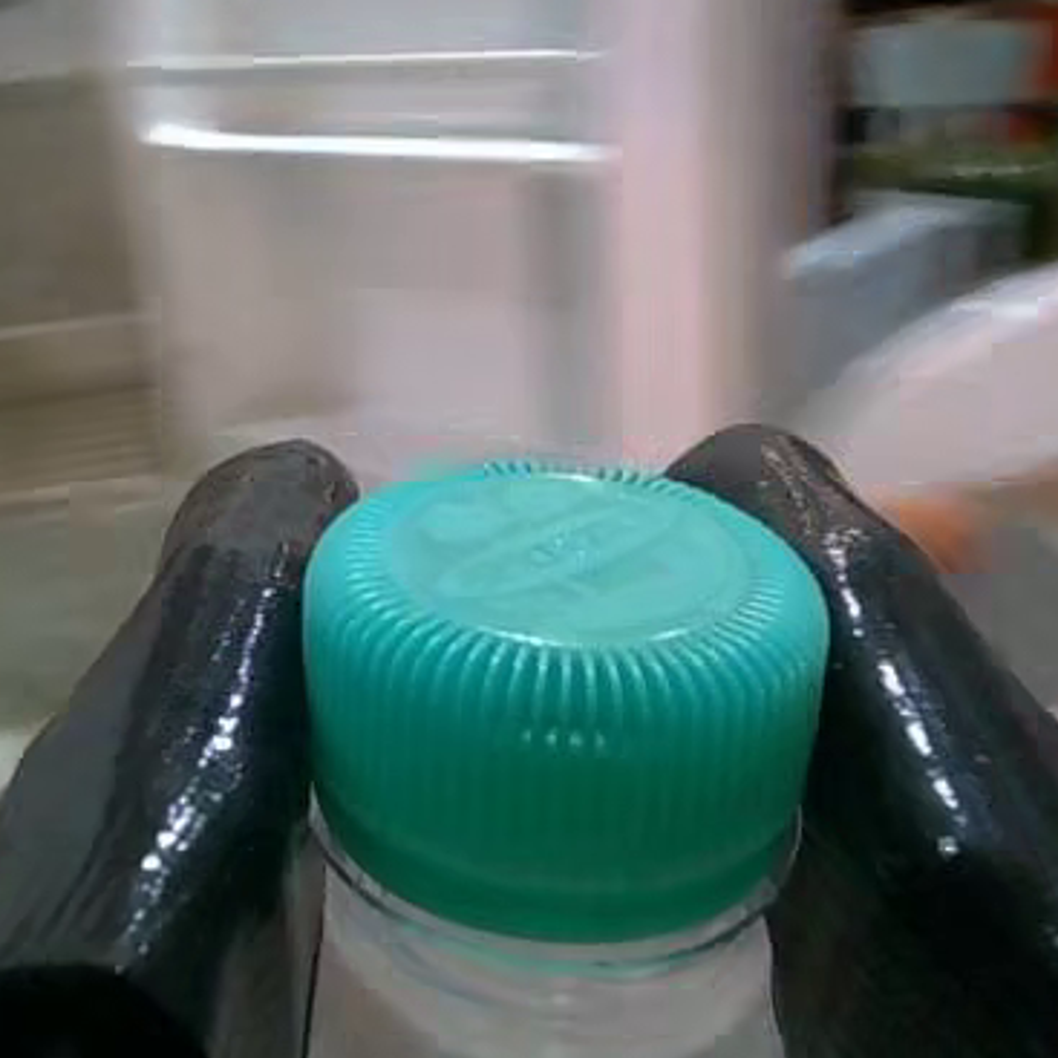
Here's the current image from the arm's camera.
Does the ribbed teal screw cap fit in 0.047 m of space side to side?
A) Yes
B) No

A

